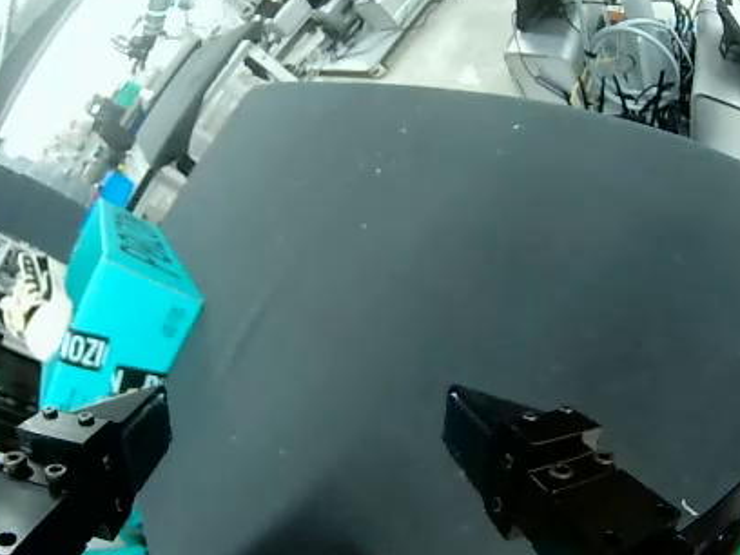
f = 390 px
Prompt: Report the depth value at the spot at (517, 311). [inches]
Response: 9.4in

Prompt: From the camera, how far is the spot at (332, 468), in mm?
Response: 273mm

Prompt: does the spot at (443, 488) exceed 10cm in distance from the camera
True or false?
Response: true

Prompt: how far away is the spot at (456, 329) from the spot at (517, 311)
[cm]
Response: 4.6cm

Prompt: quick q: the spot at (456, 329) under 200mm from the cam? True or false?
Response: false

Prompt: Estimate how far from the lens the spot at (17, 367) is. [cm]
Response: 281.4cm

